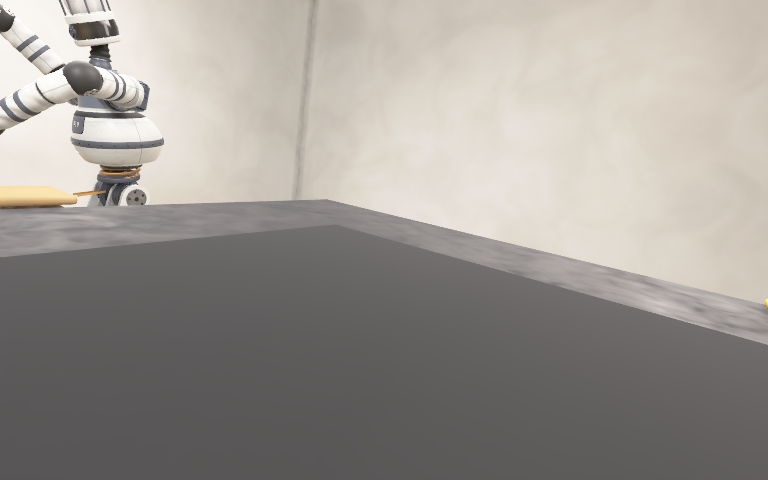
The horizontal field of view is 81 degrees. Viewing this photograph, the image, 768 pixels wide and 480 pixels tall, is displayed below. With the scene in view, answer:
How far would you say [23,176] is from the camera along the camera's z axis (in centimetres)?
227.0

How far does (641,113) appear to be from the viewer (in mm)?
2290

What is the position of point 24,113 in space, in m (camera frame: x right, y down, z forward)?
(-0.939, -0.330, 1.181)

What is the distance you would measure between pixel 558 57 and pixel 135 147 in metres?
2.16

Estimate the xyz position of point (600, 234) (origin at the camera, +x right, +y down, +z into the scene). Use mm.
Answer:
(1175, -30, 2454)

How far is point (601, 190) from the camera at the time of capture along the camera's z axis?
7.975 ft

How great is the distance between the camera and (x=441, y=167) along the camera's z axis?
9.768 feet

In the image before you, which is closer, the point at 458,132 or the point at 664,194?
the point at 664,194

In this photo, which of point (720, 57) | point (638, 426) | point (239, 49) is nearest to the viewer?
point (638, 426)

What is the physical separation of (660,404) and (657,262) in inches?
99.22

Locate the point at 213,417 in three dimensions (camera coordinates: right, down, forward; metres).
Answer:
(-0.044, 0.046, 0.116)

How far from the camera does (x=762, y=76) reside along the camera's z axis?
6.587 feet

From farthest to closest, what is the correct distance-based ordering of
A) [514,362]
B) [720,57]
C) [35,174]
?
[35,174]
[720,57]
[514,362]

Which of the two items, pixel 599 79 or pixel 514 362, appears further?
pixel 599 79

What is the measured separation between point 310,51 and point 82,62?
8.474 feet

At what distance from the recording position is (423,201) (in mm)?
3081

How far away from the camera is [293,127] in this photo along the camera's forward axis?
360.9cm

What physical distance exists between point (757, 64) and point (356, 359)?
263.1cm

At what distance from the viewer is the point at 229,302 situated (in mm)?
192

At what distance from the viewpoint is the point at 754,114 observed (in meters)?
2.04

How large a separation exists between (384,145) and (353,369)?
3.16 meters

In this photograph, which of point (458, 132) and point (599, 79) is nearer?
point (599, 79)

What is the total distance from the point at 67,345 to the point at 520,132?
275.1cm
